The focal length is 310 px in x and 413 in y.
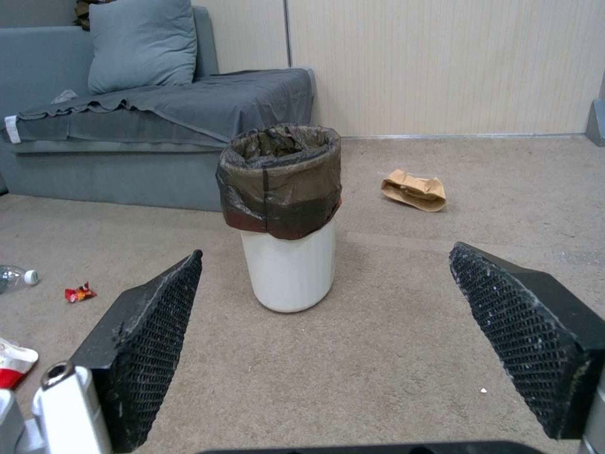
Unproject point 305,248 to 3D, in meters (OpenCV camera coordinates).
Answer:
(0.009, 0.026, 0.619)

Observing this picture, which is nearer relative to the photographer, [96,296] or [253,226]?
[253,226]

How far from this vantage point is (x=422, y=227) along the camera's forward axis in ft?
2.860

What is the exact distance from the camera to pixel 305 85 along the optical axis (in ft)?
4.634

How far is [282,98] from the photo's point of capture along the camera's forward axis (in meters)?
1.190

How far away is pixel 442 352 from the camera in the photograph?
539 mm

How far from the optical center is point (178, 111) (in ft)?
3.329

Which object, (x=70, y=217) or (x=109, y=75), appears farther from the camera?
(x=109, y=75)

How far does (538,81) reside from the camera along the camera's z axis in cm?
124.0

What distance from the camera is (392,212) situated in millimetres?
953

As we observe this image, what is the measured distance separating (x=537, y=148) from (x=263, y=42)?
4.286 feet

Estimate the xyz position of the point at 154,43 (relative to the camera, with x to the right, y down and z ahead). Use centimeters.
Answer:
(-71.7, -69.5, 148.8)

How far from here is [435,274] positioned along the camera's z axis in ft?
2.332

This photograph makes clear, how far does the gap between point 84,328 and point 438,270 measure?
82.8 centimetres

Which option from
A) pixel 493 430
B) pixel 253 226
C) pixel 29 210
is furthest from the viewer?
pixel 29 210

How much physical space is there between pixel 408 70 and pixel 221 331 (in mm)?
1229

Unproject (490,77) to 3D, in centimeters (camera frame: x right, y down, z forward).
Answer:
(81.7, -49.6, 129.2)

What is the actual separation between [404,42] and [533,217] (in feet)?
2.643

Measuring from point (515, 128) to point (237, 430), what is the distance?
1.490 m

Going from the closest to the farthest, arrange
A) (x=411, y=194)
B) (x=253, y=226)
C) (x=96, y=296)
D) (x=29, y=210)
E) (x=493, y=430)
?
(x=493, y=430), (x=253, y=226), (x=96, y=296), (x=411, y=194), (x=29, y=210)

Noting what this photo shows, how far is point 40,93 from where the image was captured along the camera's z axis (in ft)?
4.843

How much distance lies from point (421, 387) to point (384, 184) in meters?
0.615

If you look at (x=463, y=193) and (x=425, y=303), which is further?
(x=463, y=193)
